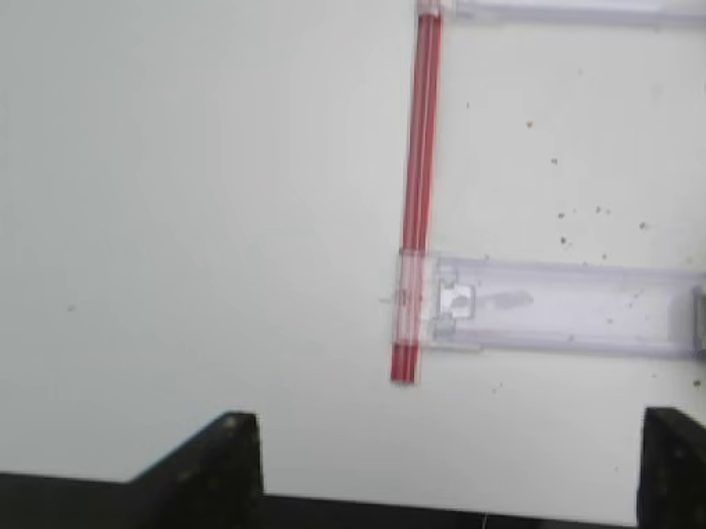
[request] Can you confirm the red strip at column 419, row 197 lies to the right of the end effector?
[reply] no
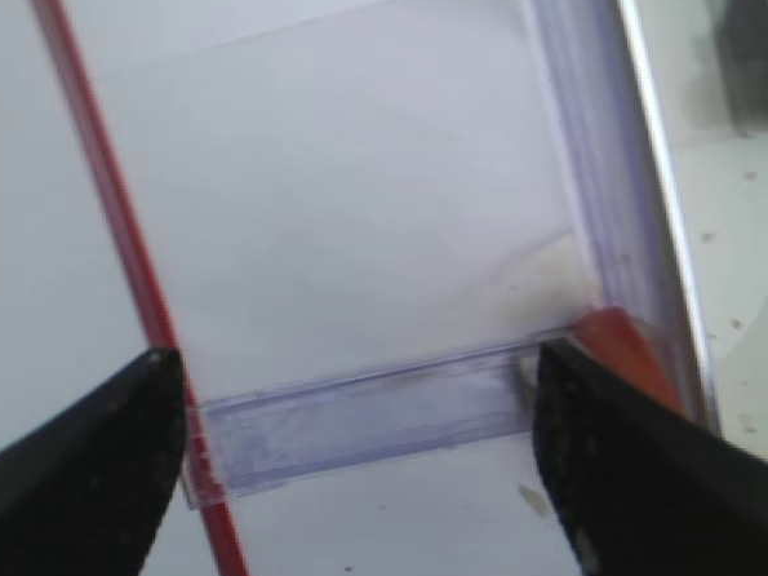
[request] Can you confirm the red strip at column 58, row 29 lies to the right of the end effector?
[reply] no
